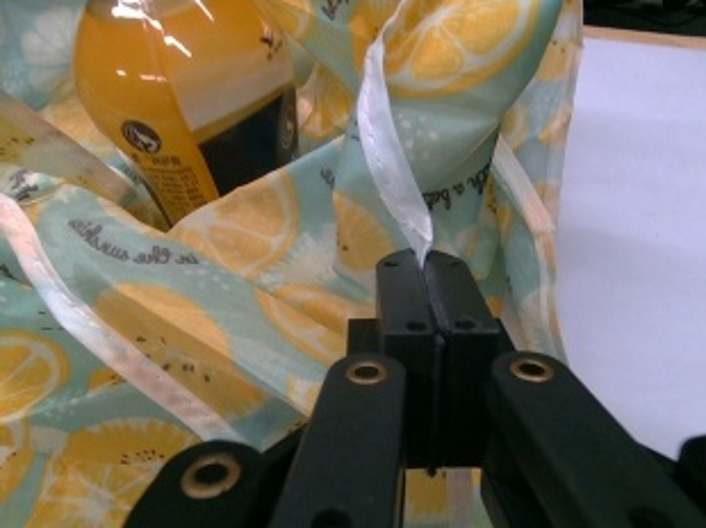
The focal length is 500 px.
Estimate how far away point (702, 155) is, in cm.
27.6
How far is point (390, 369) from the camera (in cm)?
7.0
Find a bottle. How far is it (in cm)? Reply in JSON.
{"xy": [183, 60], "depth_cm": 12.0}
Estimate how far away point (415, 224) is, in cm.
11.3
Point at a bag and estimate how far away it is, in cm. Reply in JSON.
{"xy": [108, 340], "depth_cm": 11.2}
